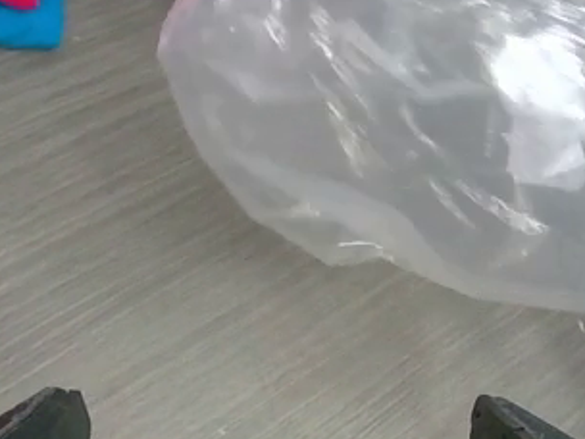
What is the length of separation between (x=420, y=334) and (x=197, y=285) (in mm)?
156

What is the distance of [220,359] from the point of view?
0.456 m

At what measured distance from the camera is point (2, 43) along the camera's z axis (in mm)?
468

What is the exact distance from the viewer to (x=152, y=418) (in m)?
0.431

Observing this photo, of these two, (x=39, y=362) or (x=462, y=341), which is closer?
(x=39, y=362)

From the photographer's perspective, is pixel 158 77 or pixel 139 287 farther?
pixel 158 77

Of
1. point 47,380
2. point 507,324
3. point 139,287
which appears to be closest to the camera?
point 47,380

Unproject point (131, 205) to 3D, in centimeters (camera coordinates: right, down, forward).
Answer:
(-9.9, -0.8, 47.2)

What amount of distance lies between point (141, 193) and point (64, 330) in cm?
9.9

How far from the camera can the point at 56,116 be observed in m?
0.475

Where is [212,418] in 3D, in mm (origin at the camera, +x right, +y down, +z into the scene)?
(-48, 119, 443)

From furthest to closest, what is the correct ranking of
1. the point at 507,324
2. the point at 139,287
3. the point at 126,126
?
the point at 507,324 → the point at 126,126 → the point at 139,287

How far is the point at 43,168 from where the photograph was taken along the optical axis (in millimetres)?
461

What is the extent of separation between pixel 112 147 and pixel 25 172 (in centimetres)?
5.5

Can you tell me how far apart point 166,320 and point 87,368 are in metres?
0.055

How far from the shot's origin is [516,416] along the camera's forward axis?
4.85 inches

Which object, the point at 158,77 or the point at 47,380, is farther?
the point at 158,77

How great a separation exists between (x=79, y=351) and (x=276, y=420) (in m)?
0.125

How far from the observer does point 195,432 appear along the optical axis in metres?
0.436

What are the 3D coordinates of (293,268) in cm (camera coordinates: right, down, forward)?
(0.1, 3.3, 49.3)

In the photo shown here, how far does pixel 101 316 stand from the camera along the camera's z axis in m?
0.442

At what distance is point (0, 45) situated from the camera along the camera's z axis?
47.0cm

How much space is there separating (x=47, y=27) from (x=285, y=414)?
278 millimetres
